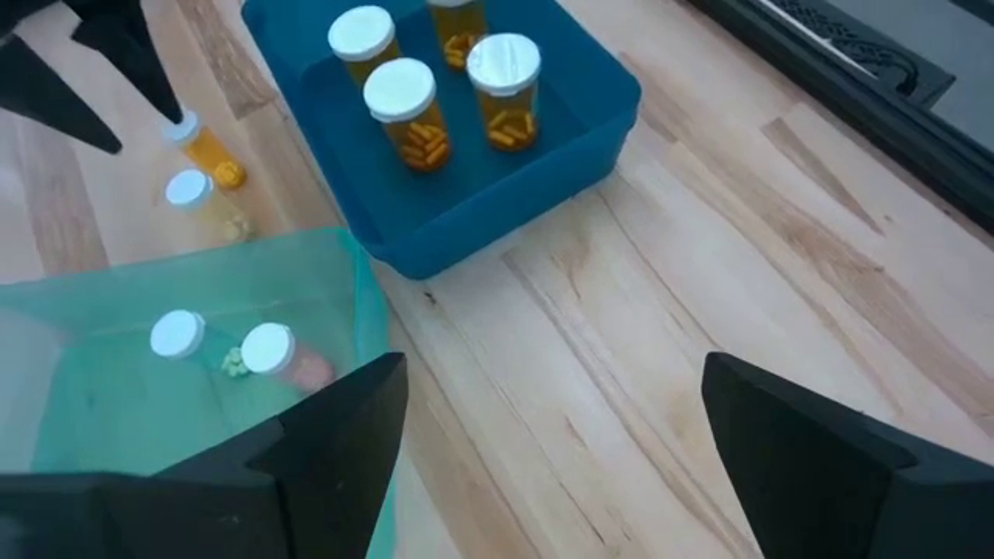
(1) To sit in the horizontal centre of the image, should the slim bottle at [194, 196] move right or left?
A) right B) left
Solution: A
(2) Is the medicine bottle at [398, 92] too wide to grasp if the fingers open to 20 mm?
A) Yes B) No
Solution: A
(3) The medicine bottle at [398, 92] is fixed in place; which horizontal direction should the slim bottle at [194, 196] be shifted to reach it?
A) left B) right
Solution: B
